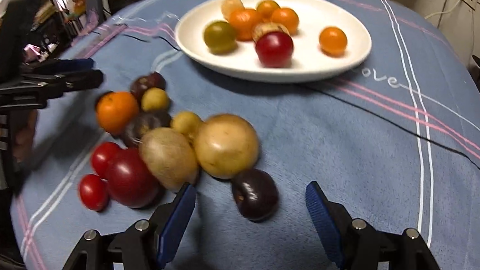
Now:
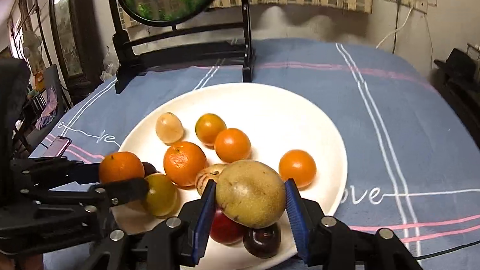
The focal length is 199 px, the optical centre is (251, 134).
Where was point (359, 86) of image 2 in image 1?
[393, 24]
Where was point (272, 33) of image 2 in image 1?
out of view
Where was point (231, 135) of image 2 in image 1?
[285, 11]
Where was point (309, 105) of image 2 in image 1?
[348, 14]
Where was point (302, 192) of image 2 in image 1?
[334, 59]
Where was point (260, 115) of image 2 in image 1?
[308, 15]
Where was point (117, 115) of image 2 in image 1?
[179, 7]
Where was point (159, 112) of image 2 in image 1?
out of view
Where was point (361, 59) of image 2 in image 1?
[400, 12]
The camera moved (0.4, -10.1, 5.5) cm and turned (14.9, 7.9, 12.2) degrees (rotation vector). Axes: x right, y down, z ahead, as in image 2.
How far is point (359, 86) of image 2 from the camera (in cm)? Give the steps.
Same point in image 1: (393, 24)
Lens distortion: too large to triangulate
Depth by eye ≈ 30.5 cm
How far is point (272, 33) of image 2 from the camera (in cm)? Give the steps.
Same point in image 1: out of view, so can't triangulate
Depth by eye ≈ 95.0 cm
